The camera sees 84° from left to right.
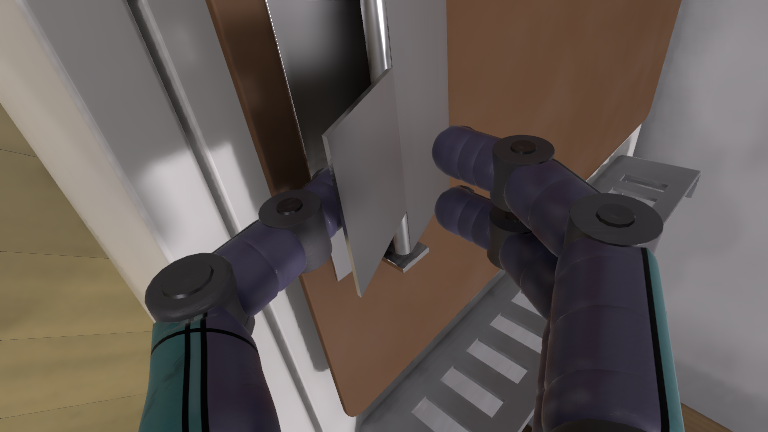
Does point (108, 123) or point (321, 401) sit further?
point (321, 401)

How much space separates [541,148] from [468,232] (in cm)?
2.4

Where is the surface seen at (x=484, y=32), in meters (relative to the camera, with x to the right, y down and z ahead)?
(0.032, -0.059, 0.136)

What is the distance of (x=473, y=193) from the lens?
9.4 centimetres

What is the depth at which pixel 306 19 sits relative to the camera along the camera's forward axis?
0.088m

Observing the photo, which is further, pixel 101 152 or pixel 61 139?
pixel 61 139

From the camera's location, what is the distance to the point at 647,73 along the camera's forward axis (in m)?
0.288

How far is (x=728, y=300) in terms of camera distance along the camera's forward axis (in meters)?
0.455

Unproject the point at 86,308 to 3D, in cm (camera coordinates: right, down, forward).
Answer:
(-62.1, 19.3, 88.8)

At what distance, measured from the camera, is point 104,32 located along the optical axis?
8.5cm

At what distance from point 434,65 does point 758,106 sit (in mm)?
385

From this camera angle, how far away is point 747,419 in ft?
1.680

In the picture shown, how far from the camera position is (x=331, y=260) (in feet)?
0.403

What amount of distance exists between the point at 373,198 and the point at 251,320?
0.119 feet

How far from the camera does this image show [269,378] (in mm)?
161

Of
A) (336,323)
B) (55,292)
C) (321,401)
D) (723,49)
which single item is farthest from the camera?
(55,292)

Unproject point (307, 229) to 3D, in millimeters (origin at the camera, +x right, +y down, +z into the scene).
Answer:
(-14, 2, 78)

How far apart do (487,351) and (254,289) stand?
11.14 inches

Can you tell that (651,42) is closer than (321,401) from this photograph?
No

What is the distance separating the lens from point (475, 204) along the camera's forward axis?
90mm

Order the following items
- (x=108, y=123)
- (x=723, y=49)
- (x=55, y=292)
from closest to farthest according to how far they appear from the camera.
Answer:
(x=108, y=123) → (x=723, y=49) → (x=55, y=292)

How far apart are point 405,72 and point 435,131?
3.0 cm
